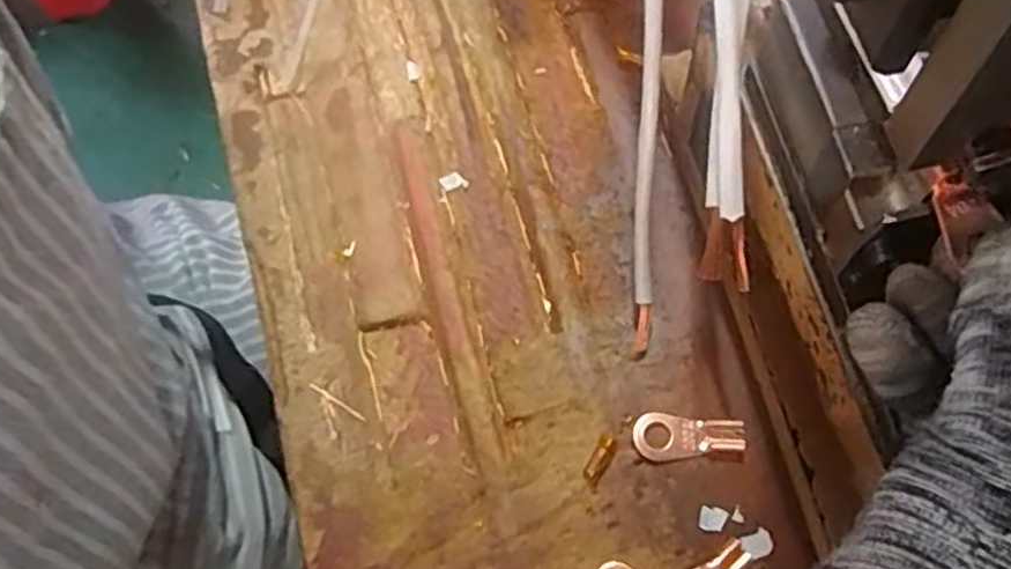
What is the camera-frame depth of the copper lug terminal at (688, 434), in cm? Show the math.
Edges: (630, 437), (746, 437)
True span parallel to the image plane ≈ 4.3 cm
Apparent span = 746 − 630 = 116 px
Focal length ≈ 820 px
Distance from the camera = focal length × true span ÷ apparent span = 820 × 4.3 ÷ 116 = 30.4 cm
